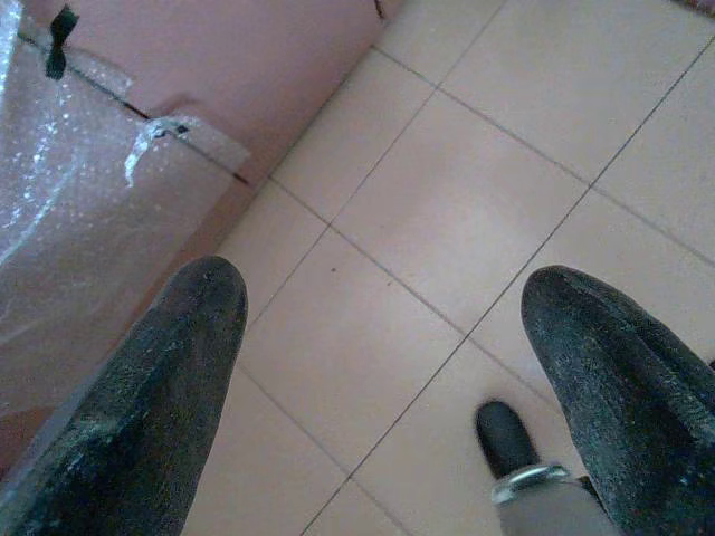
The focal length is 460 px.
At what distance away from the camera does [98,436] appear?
5.4 cm

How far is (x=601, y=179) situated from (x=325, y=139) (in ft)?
1.507

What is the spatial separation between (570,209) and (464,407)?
34.8 cm

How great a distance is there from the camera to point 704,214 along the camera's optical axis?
642mm

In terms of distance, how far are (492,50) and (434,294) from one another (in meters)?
0.419

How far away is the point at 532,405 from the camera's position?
2.196 feet

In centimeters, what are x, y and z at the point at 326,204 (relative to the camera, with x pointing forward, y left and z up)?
(78.9, 5.8, 11.0)

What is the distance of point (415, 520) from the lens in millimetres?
686

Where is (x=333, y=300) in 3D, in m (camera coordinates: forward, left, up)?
(0.764, 0.045, -0.057)

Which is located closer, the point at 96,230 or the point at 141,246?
the point at 96,230

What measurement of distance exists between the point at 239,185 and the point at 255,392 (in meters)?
0.355

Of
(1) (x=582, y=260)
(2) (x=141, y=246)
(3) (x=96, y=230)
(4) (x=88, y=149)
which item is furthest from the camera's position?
(1) (x=582, y=260)

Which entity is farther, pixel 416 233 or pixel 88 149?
pixel 416 233

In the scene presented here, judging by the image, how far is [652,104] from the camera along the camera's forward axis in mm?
672

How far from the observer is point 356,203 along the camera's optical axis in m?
0.776

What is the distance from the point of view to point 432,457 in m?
0.690

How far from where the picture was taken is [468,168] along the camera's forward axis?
0.734 m

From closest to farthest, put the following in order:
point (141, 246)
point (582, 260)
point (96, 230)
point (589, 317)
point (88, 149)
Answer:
point (589, 317)
point (88, 149)
point (96, 230)
point (141, 246)
point (582, 260)

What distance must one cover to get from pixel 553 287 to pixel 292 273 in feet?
2.341

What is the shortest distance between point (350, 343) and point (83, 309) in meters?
0.392

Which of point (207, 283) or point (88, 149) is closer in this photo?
point (207, 283)

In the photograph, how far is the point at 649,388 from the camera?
0.063m

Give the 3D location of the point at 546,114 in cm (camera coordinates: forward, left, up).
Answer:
(71.0, -30.0, 24.5)
